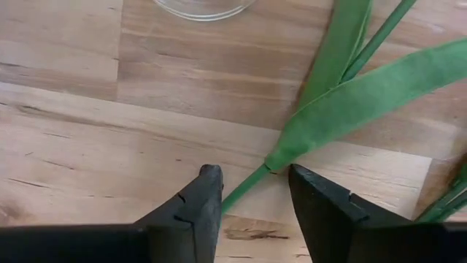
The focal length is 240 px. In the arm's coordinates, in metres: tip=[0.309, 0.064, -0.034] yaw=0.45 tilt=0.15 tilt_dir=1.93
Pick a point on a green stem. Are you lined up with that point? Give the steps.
Green stem: at (248, 185)
Going straight down, the gripper lands at: (260, 171)
Error right in the image ≈ -0.007 m
Error up in the image ≈ 0.003 m
Image right, in the arm's axes = (cos(yaw), sin(yaw)) = (cos(0.45), sin(0.45)) = (0.900, 0.435)
Image up, in the arm's axes = (-sin(yaw), cos(yaw)) = (-0.435, 0.900)
Move = error right · image right + error up · image up = -0.007 · (0.900, 0.435) + 0.003 · (-0.435, 0.900) = (-0.008, 0.000) m
Goal = tip + move = (0.309, 0.064) + (-0.008, 0.000) = (0.301, 0.064) m
Length of the move = √((-0.008)² + 0.000²) = 0.008 m
Lined up (within 0.02 m)? 0.008 < 0.02, so yes
